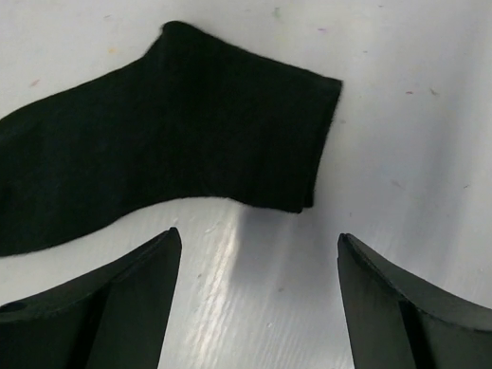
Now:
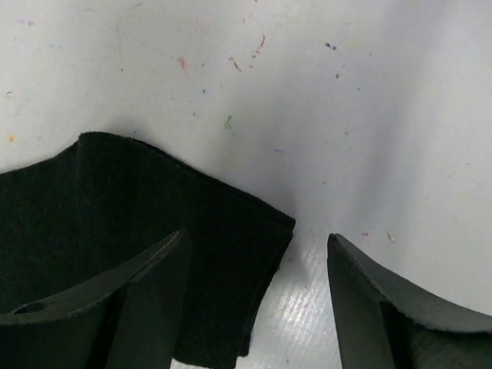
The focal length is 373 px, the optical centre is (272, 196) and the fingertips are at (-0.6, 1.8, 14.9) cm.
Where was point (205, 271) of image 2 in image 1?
[269, 131]
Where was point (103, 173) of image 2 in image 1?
[182, 53]
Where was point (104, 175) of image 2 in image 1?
[182, 55]
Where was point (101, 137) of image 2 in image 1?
[179, 25]
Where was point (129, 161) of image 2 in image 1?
[201, 46]
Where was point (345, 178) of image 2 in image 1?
[385, 46]
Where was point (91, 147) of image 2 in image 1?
[172, 32]
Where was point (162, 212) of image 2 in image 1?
[229, 87]
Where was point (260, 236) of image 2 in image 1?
[312, 97]
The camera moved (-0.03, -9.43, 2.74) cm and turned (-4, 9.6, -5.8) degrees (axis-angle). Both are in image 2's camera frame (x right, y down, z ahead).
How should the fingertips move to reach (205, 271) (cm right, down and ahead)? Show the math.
Match in image 1: (269, 131)
Lens distortion: small
Corrected for the turn = (269, 131) rotated by (4, -9.6, 5.8) degrees = (214, 99)
Disparity in y = 99 - 271 = -172 px
Pixels from centre = 99 - 196 = -97 px
Depth = (focal length × move down - pixels from centre × move ahead) / disparity = (373 × (-9.43) - (-97) × 2.74) / (-172) = (-3517.39 - (-265.78)) / (-172) = -3251.61 / (-172) = 18.9 cm
Right of the camera = (x - centre x) × depth / focal length = (205 - 272) × 18.9 / 373 = -3.4 cm
Down from the camera = (y - centre y) × depth / focal length = (271 - 196) × 18.9 / 373 = 3.8 cm
From the fingertips = (right, down, depth) - fingertips = (-3.4, 3.8, 18.9) - (-0.6, 1.8, 14.9) = (-2.8, 2.0, 4.0) cm
Between the fingers? no
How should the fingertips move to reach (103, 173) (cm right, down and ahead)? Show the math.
Match in image 1: (182, 53)
Lens distortion: small
Corrected for the turn = (182, 53) rotated by (4, -9.6, 5.8) degrees = (126, 1)
Disparity in y = 1 - 173 = -172 px
Pixels from centre = 1 - 196 = -195 px
Depth = (focal length × move down - pixels from centre × move ahead) / disparity = (373 × (-9.43) - (-195) × 2.74) / (-172) = (-3517.39 - (-534.3)) / (-172) = -2983.09 / (-172) = 17.3 cm
Right of the camera = (x - centre x) × depth / focal length = (103 - 272) × 17.3 / 373 = -7.8 cm
Down from the camera = (y - centre y) × depth / focal length = (173 - 196) × 17.3 / 373 = -1.1 cm
From the fingertips = (right, down, depth) - fingertips = (-7.8, -1.1, 17.3) - (-0.6, 1.8, 14.9) = (-7.2, -2.9, 2.4) cm
Between the fingers? no
